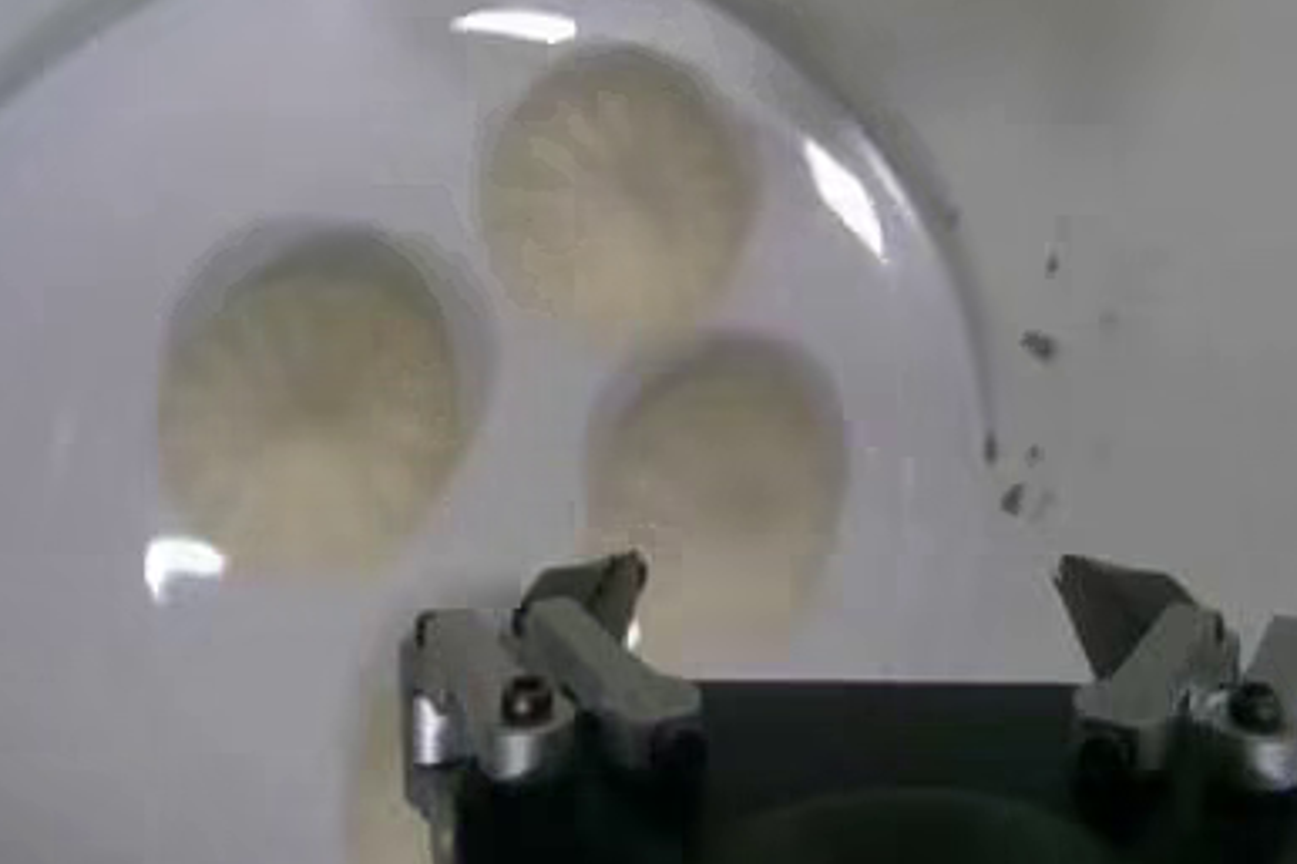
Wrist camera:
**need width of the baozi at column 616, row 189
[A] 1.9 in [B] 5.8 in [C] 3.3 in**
[C]

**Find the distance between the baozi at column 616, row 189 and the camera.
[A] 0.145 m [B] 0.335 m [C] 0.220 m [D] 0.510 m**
[B]

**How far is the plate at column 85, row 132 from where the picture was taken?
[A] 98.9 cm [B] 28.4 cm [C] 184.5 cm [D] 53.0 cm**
[B]

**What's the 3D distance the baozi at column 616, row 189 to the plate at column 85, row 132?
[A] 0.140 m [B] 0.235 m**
[A]

